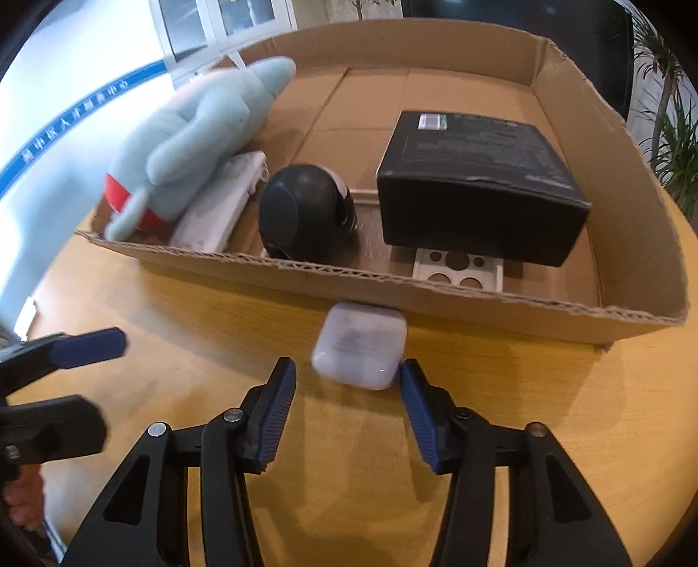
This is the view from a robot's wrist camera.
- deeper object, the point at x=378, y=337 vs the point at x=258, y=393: the point at x=378, y=337
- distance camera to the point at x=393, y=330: 12.5 centimetres
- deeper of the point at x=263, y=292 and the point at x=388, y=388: the point at x=263, y=292
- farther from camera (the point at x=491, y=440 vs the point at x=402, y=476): the point at x=402, y=476
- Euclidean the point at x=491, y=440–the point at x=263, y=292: 15.1 centimetres
